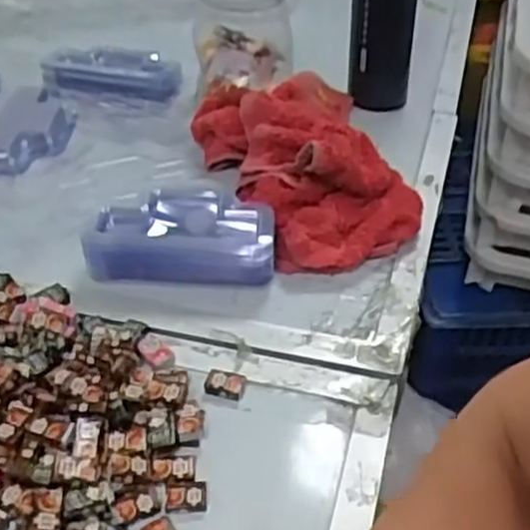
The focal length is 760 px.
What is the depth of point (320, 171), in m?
0.63
